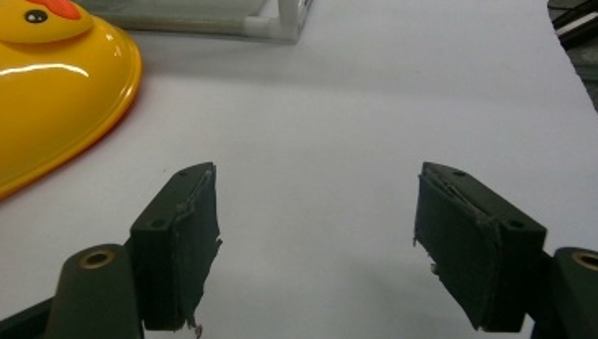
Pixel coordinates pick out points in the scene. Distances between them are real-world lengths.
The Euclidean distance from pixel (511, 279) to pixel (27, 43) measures 19.8 cm.
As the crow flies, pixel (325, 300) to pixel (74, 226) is 10.8 cm.
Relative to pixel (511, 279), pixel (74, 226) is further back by 7.8 cm.
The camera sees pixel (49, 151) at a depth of 15.5 cm.
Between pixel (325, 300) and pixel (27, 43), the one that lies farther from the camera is pixel (27, 43).
